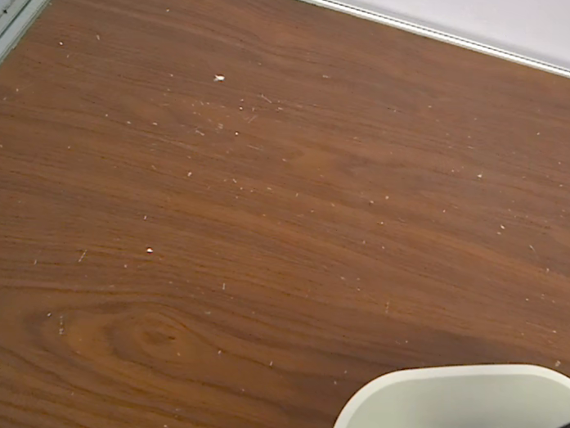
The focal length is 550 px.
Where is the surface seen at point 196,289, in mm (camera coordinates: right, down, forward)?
(-55, 49, 377)

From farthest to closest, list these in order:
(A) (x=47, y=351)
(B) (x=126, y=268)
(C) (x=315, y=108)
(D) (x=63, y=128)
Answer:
(C) (x=315, y=108) > (D) (x=63, y=128) > (B) (x=126, y=268) > (A) (x=47, y=351)

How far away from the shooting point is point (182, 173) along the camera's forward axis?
17.05 inches

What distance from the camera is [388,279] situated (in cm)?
39.2

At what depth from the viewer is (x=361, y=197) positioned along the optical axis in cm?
43.4

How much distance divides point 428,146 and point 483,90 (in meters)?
0.105

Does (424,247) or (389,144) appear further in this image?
(389,144)

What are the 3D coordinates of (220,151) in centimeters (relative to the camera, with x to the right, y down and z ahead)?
(-4.7, -4.3, 44.9)

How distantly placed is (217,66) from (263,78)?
4.1 centimetres

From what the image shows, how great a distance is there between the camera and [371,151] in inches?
18.30

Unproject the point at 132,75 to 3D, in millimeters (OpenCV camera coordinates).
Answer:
(-121, -105, 489)

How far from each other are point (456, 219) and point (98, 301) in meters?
0.267

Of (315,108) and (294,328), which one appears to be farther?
(315,108)

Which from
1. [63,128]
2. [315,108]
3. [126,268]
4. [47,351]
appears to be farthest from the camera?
[315,108]

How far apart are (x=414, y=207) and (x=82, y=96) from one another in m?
0.275

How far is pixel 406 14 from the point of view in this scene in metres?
0.583

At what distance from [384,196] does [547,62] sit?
27.5cm

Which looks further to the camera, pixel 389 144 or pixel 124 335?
pixel 389 144

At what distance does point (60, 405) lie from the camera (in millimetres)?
329

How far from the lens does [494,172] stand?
1.526ft

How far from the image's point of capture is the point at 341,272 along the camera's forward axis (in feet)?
1.286

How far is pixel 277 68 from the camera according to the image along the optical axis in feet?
1.684

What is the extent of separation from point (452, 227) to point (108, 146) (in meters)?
0.270
